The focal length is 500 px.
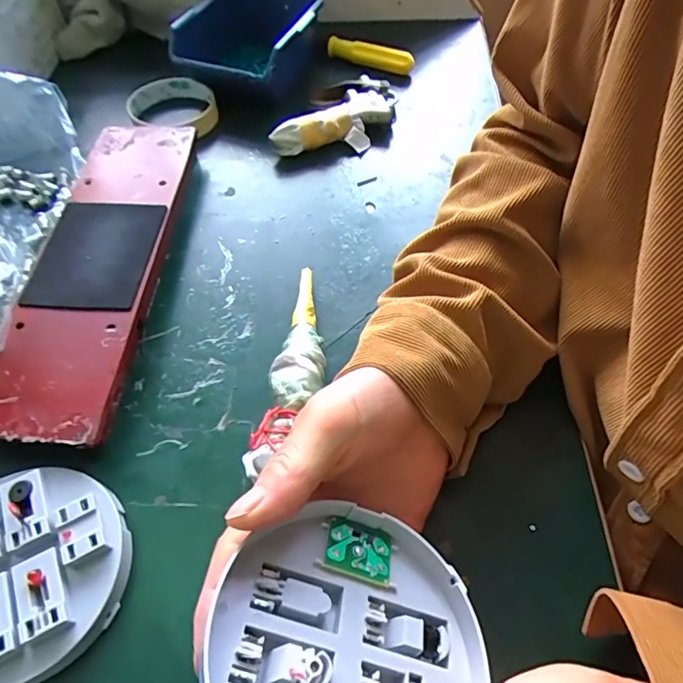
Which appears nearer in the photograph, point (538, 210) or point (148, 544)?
point (148, 544)

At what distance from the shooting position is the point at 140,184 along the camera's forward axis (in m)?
0.392

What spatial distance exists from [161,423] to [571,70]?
1.037ft

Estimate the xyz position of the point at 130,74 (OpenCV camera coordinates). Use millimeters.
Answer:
(-239, -303, 564)

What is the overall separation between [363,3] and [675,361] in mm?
514

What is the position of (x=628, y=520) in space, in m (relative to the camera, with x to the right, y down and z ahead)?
(0.169, 0.105, 0.291)

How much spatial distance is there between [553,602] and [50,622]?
27.0 centimetres

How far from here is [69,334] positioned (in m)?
0.317

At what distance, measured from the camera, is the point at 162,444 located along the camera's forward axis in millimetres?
302

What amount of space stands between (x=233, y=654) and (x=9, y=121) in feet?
1.358

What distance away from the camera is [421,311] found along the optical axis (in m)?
0.260

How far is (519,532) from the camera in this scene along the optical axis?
313 mm

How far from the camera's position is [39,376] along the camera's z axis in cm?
30.1

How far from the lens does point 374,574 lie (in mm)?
208

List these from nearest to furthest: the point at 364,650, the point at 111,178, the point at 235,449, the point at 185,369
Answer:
the point at 364,650
the point at 235,449
the point at 185,369
the point at 111,178

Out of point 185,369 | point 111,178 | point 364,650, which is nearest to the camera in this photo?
point 364,650

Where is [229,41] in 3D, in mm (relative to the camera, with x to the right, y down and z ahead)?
(-117, -313, 519)

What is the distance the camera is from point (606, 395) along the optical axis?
0.277 m

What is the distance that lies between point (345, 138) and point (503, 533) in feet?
1.136

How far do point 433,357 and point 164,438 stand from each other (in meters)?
0.173

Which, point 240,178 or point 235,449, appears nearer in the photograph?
point 235,449

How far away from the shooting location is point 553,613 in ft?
0.959

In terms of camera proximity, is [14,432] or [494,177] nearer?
[14,432]
